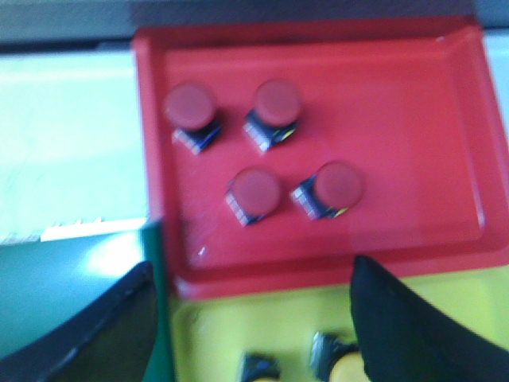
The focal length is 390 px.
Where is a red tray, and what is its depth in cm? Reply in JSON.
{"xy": [396, 91], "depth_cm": 39.6}
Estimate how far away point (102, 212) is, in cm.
34.4
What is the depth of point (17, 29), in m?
0.320
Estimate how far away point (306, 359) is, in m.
0.343
